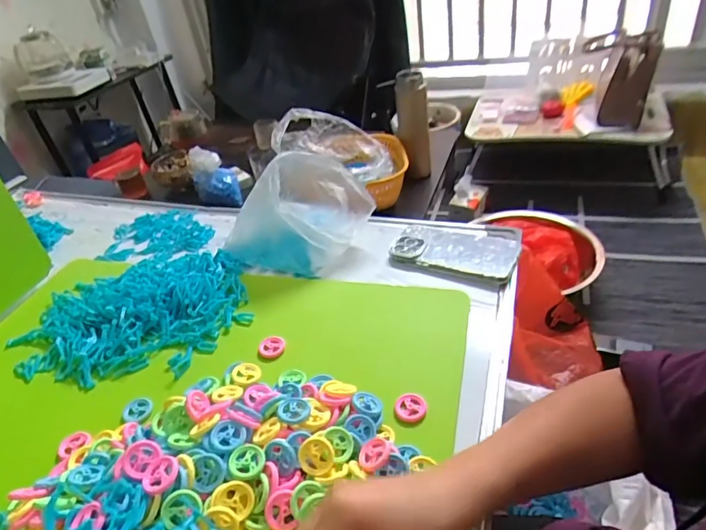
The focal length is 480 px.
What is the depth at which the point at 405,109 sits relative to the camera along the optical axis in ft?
3.170

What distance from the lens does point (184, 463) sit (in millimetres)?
393

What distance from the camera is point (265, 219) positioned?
647 mm

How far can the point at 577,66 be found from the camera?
1.518 metres

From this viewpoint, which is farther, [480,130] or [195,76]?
[195,76]

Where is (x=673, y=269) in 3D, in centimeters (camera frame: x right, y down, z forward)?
(82.3, 1.2, 124.0)

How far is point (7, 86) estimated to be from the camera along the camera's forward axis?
4.540ft

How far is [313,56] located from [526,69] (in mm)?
806

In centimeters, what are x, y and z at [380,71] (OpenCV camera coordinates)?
(9.7, -69.4, 172.8)

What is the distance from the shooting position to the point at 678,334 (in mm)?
1073

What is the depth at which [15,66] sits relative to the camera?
138.6 centimetres

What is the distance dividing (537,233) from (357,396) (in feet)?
2.991

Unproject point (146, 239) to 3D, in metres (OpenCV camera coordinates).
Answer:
(-0.321, -0.039, 0.750)

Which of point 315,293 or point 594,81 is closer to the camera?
point 315,293

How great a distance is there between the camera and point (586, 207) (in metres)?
1.447

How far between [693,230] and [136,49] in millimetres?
1827

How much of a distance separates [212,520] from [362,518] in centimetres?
14.4

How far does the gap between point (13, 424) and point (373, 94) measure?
0.926 meters

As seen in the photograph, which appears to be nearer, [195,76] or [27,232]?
[27,232]

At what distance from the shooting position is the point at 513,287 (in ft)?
1.930

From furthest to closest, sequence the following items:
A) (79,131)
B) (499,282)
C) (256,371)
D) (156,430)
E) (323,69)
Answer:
(323,69), (79,131), (499,282), (256,371), (156,430)

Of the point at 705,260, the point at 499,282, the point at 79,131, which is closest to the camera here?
the point at 499,282

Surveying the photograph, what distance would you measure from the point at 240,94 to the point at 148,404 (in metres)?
1.225
